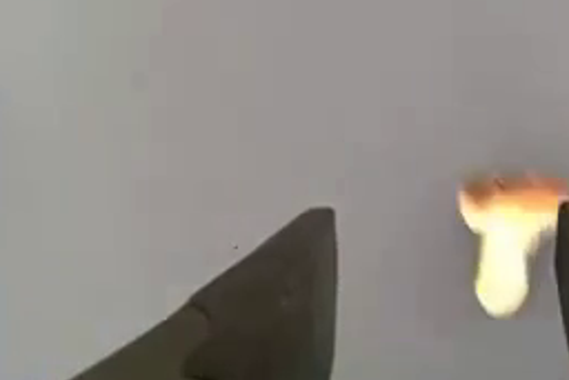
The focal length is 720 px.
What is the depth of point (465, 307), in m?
0.200
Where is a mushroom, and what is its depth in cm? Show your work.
Location: (507, 243)
Endpoints: (515, 174), (515, 312)
Apparent size = 312 - 174 = 138 px
True size: about 3.7 cm
Distance = focal length * true size / apparent size = 720 * 3.7 / 138 = 19.3 cm
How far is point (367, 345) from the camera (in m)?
0.206
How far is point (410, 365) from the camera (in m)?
0.202
